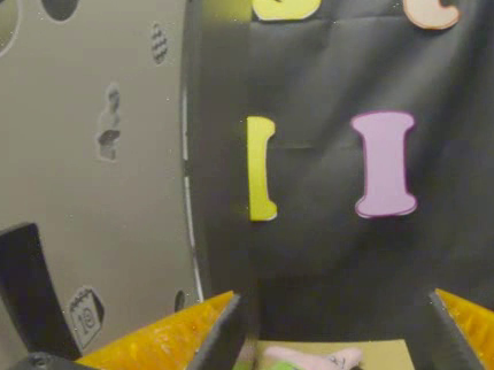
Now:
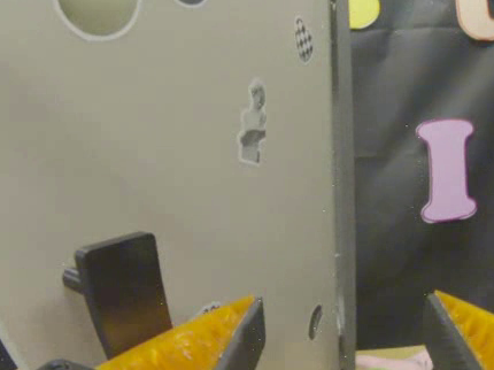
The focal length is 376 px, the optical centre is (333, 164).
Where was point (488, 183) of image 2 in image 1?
[433, 178]
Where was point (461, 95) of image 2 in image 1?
[404, 87]
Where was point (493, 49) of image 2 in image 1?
[443, 39]
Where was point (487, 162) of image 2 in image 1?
[432, 157]
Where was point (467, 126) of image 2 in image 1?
[407, 119]
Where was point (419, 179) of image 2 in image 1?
[355, 173]
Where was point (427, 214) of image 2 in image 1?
[362, 209]
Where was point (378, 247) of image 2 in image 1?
[314, 240]
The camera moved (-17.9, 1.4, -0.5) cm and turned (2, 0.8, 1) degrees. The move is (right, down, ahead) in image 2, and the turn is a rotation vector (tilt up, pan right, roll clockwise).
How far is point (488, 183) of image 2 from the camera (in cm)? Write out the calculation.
Match in image 1: (433, 178)
Lens distortion: too large to triangulate
Depth by eye ≈ 97.5 cm
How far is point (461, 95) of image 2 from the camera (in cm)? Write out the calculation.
Match in image 1: (404, 87)
Lens distortion: too large to triangulate
Depth by eye ≈ 95.8 cm
